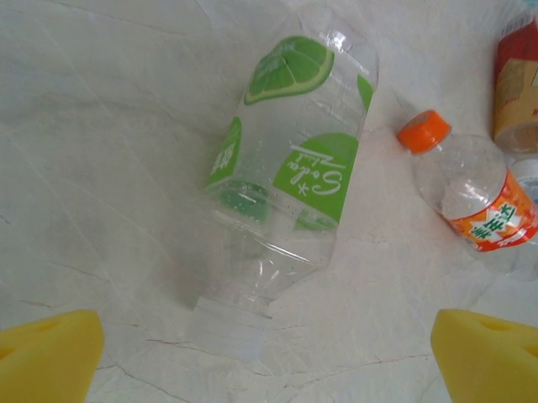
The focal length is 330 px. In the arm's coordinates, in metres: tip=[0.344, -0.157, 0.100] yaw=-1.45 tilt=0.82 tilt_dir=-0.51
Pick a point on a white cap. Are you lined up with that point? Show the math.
White cap: pixel (223, 329)
Going straight down, the gripper lands at: (209, 310)
Gap right in the picture: about 0.005 m
Gap up in the picture: about -0.007 m
Picture right, in the arm's axes = (cos(yaw), sin(yaw)) = (cos(-1.45), sin(-1.45)) = (0.121, -0.993)
Picture up, in the arm's axes = (-sin(yaw), cos(yaw)) = (0.993, 0.121)
Move = gap right * picture right + gap up * picture up = 0.005 * (0.121, -0.993) + (-0.007) * (0.993, 0.121) = (-0.006, -0.006) m
Target = tip + move = (0.344, -0.157) + (-0.006, -0.006) = (0.338, -0.163) m
Distance to move = sqrt((-0.006)^2 + (-0.006)^2) = 0.008 m
Lined up (within 0.02 m)? 0.008 < 0.02, so yes
